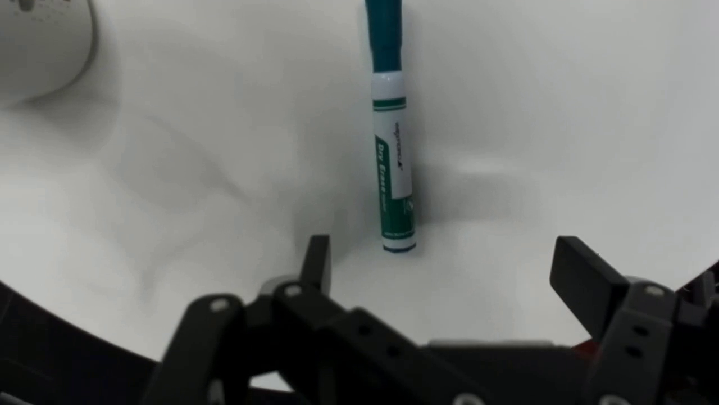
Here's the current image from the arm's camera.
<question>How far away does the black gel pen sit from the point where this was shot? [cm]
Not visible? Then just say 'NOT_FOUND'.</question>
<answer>NOT_FOUND</answer>
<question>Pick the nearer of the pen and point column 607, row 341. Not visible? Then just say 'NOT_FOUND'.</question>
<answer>point column 607, row 341</answer>
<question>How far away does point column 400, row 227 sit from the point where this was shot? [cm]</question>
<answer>23.1cm</answer>
